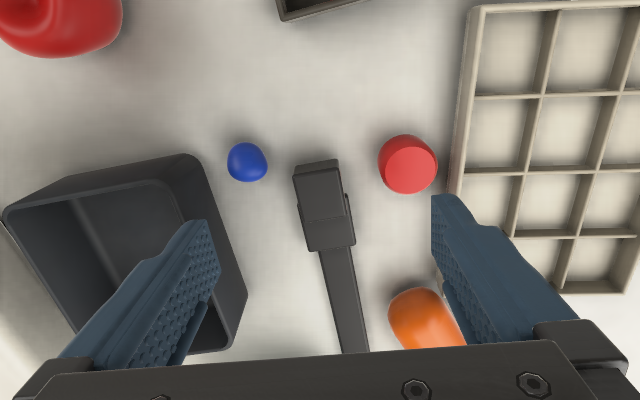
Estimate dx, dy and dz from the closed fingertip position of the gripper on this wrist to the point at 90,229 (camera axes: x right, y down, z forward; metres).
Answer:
(-0.144, 0.003, 0.066)

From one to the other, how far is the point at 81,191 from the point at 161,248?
0.071 meters

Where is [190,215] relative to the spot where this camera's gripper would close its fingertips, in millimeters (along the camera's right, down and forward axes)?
(-65, -8, 22)

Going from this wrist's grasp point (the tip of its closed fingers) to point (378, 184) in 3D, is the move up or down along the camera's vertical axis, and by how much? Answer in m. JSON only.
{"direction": "up", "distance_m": 0.025}

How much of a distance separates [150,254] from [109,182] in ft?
0.244

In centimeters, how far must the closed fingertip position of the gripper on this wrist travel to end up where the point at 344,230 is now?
5.3

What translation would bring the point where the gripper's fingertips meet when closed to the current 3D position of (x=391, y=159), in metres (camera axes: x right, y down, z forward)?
(0.037, -0.036, 0.027)

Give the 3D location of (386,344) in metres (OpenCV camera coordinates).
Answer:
(0.049, 0.107, 0.257)

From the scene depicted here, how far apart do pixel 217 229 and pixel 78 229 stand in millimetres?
88

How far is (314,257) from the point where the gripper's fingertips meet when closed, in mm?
78

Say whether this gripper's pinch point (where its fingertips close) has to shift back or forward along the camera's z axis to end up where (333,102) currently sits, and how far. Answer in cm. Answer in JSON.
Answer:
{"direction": "forward", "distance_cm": 3.4}

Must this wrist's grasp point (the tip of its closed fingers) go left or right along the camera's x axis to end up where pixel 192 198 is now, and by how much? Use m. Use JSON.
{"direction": "left", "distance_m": 0.066}

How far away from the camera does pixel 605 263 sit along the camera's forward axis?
8.56 inches

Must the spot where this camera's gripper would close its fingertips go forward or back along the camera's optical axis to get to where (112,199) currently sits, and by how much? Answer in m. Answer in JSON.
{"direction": "forward", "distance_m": 0.058}

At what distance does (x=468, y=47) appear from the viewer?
0.165m

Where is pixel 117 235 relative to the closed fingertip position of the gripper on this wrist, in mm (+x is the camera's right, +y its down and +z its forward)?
(-129, 7, 69)

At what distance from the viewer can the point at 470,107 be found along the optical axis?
0.168m

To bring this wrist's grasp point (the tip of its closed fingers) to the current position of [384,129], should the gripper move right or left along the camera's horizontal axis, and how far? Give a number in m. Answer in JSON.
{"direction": "right", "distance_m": 0.036}

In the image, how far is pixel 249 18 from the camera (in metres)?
0.171

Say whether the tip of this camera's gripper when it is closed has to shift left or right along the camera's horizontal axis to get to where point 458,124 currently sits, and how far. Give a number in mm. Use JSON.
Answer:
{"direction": "right", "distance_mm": 72}
